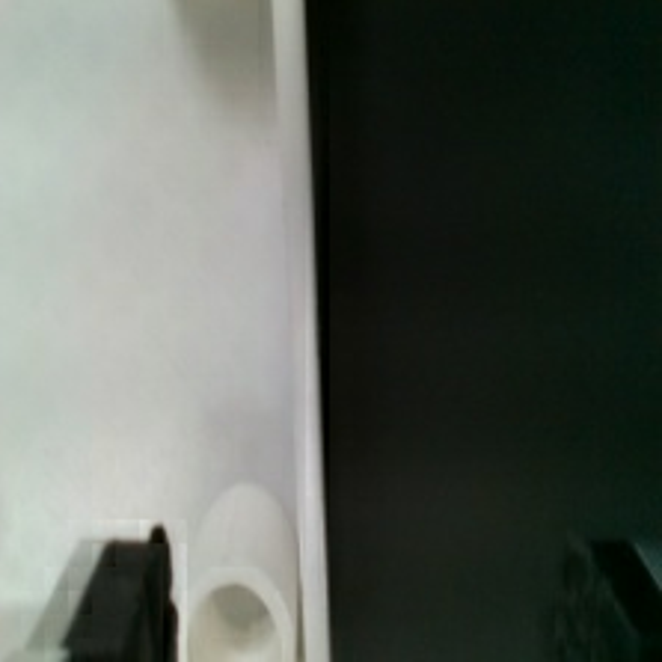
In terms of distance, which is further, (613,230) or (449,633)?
(449,633)

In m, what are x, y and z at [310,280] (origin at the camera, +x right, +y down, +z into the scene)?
(-0.005, -0.006, 0.106)

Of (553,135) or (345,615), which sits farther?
(345,615)

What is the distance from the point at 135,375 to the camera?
0.448ft

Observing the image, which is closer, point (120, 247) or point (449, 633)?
point (120, 247)

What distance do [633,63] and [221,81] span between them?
112mm

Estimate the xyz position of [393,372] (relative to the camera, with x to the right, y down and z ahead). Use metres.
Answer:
(0.019, 0.007, 0.140)

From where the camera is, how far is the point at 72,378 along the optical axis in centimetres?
13.6

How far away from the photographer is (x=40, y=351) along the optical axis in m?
0.134

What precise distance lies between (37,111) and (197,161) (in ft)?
0.137

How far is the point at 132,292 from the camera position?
13.2 centimetres

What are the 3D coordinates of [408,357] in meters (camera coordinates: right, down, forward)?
(0.023, 0.004, 0.139)

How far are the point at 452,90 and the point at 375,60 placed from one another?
22mm

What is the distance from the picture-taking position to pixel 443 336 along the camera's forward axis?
5.44 inches

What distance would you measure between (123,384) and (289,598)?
59mm

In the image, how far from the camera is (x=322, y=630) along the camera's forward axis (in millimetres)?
122

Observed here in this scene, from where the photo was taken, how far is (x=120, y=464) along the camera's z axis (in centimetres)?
14.1

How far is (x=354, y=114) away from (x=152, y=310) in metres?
0.065

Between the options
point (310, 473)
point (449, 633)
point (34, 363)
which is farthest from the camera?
point (449, 633)

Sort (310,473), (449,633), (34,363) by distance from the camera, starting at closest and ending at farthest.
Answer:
1. (310,473)
2. (34,363)
3. (449,633)

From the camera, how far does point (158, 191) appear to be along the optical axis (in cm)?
12.7

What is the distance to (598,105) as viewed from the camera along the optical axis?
130 millimetres

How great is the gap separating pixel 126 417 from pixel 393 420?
0.079 m
